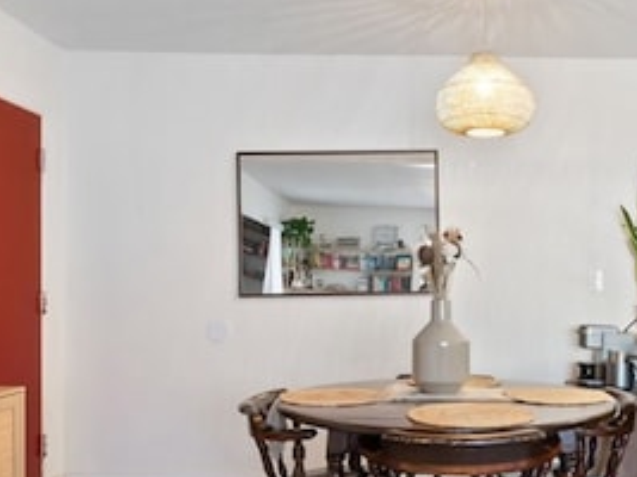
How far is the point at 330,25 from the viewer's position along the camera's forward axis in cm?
397

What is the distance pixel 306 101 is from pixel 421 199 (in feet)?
2.79

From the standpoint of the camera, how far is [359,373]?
4.31 meters

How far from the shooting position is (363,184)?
4368 mm

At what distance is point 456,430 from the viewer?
208 centimetres

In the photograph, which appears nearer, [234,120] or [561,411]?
[561,411]

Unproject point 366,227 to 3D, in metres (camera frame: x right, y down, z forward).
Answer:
(0.28, -0.05, 4.35)

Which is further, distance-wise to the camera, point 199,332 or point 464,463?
point 199,332

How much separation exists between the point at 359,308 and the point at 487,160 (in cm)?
111

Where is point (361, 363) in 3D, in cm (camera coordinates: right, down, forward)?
(25, 72, 431)

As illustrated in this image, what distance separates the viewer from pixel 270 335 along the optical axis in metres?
4.40

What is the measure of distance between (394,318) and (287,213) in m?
0.85

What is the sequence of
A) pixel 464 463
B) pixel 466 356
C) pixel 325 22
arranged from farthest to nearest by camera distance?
pixel 325 22, pixel 466 356, pixel 464 463

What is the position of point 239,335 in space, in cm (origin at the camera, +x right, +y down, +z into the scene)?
(-43, 56, 442)

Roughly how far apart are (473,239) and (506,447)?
233 centimetres

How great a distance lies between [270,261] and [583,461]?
7.81ft

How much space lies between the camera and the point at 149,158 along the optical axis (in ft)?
15.0

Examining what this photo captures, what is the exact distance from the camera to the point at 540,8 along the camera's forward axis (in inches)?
140

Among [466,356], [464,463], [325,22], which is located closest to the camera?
[464,463]

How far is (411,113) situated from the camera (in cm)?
438

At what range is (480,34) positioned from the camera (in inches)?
156

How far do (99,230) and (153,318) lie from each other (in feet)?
1.90

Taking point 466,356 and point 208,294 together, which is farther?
point 208,294
